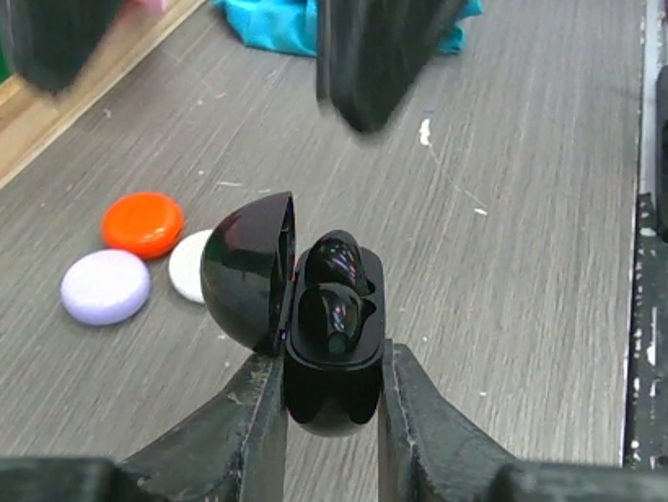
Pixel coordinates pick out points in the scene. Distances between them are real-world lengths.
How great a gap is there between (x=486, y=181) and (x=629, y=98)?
162 millimetres

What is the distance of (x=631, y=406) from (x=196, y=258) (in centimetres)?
24.7

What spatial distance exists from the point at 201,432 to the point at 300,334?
40 millimetres

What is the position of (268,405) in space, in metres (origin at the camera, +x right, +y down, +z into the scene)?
(-0.011, 0.026, 0.107)

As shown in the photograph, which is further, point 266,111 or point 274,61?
point 274,61

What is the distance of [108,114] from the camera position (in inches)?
19.78

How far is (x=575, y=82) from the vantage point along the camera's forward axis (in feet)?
1.71

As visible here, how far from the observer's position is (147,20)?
552 mm

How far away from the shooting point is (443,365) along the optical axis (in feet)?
1.11

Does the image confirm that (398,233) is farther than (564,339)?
Yes

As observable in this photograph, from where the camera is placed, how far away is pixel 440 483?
0.223ft

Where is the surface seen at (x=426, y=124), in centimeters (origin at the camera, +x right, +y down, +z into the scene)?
(6.9, -9.5, 48.5)

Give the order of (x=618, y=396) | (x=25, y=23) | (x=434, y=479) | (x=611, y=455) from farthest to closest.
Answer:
1. (x=618, y=396)
2. (x=611, y=455)
3. (x=25, y=23)
4. (x=434, y=479)

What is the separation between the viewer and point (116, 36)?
1.701 feet

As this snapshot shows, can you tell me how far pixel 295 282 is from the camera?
0.14 metres

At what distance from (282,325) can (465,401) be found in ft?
0.72

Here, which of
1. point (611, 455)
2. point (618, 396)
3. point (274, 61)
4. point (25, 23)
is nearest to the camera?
point (25, 23)

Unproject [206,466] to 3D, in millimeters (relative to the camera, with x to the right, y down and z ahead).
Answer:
(-15, 26, 76)

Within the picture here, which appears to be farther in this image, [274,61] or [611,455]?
[274,61]

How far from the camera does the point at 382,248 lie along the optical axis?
398 mm

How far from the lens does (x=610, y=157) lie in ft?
1.49

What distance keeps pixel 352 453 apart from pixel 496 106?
0.31 metres

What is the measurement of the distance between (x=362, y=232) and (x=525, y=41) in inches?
11.02
